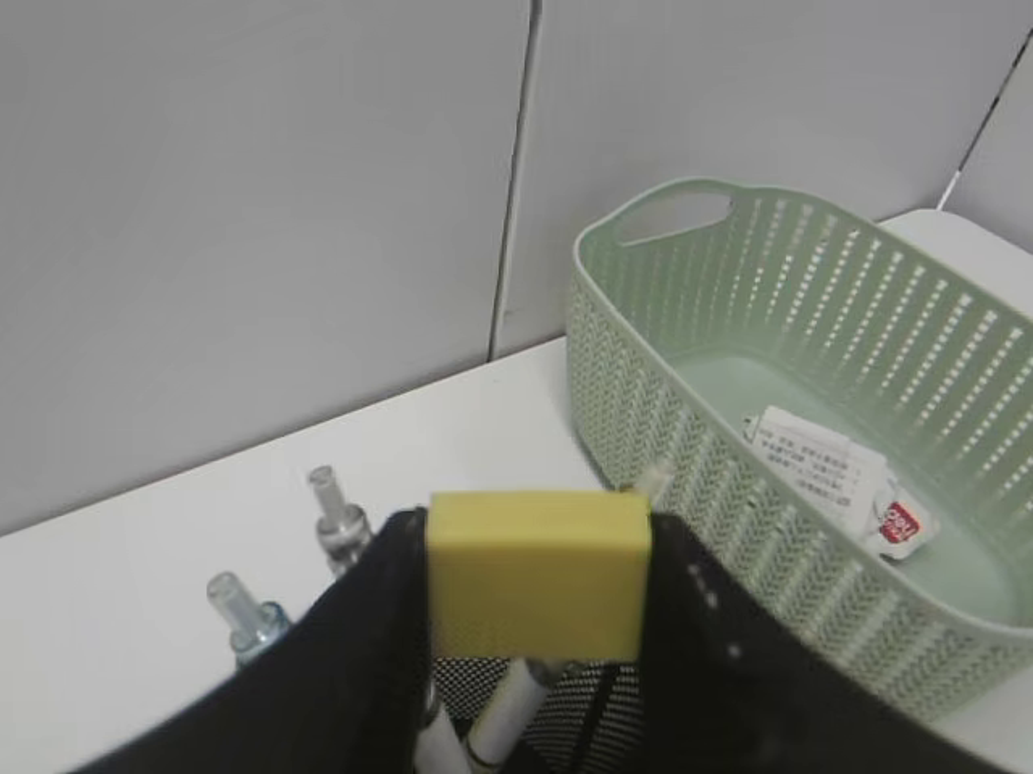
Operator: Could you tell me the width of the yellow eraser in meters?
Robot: About 0.029 m.
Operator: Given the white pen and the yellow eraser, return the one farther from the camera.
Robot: The white pen.
